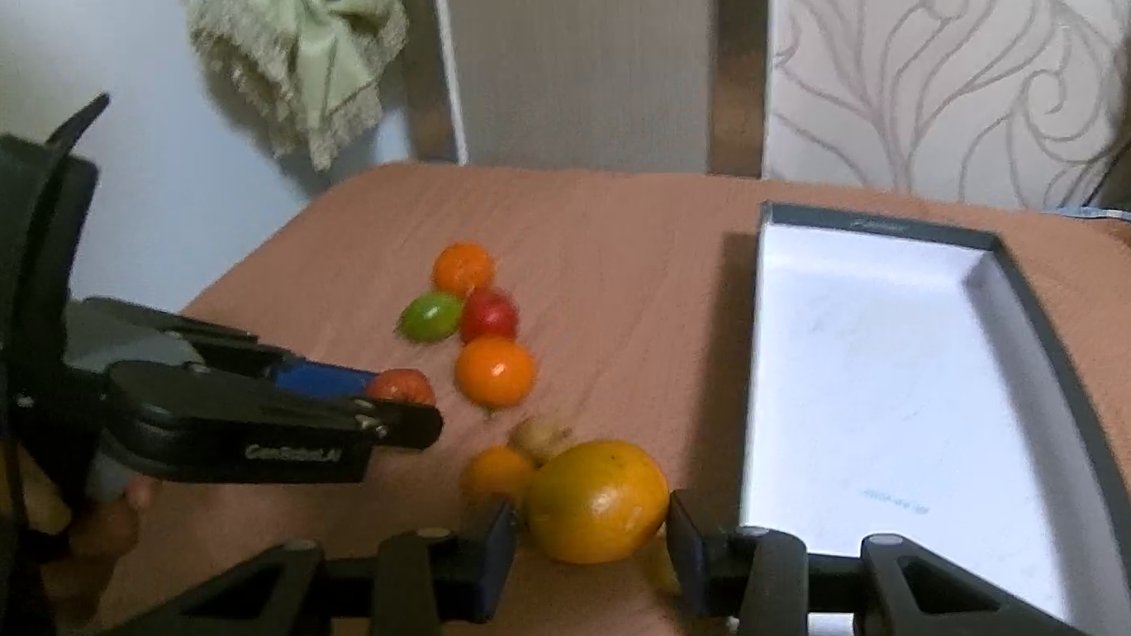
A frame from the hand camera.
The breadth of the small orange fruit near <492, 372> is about 0.04 meters.
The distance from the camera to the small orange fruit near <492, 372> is 0.29 meters.
